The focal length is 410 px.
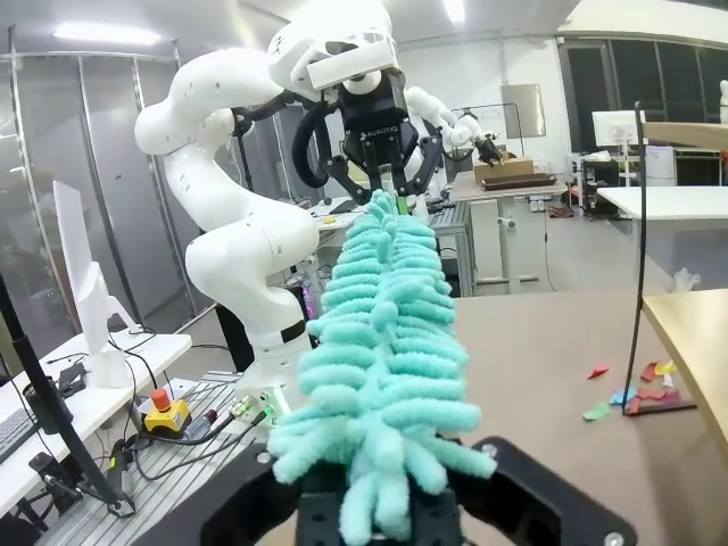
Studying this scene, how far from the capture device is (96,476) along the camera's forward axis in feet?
1.428

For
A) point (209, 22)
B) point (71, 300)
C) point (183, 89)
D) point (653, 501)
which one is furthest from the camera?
point (209, 22)

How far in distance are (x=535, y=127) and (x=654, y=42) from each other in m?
2.796

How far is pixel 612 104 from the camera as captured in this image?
17.139 ft

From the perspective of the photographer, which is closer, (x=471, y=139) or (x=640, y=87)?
(x=471, y=139)

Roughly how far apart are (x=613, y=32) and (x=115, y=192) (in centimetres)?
687.4

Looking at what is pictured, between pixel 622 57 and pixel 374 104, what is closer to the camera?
pixel 374 104

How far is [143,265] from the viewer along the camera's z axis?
11.349ft

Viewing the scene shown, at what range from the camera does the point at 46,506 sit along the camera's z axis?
0.541 meters

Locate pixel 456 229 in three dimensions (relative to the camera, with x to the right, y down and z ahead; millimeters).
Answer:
(462, -275, 2015)

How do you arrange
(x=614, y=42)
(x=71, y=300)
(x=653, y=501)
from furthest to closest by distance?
1. (x=614, y=42)
2. (x=71, y=300)
3. (x=653, y=501)

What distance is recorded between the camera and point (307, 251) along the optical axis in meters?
0.739

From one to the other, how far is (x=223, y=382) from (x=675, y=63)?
7.538 m

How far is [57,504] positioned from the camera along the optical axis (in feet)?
1.804

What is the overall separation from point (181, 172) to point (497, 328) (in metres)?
0.660

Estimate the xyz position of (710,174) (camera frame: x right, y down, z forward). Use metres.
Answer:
(5.409, -1.711, 4.579)

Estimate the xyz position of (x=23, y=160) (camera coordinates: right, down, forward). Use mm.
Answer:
(-2509, -902, 2142)

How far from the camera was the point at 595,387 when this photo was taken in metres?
0.486

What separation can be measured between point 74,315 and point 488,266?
329.9 centimetres

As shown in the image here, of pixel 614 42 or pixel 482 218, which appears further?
pixel 614 42

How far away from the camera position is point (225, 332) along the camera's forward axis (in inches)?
96.93

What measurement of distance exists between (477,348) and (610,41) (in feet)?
22.408

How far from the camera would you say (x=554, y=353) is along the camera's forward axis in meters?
0.587
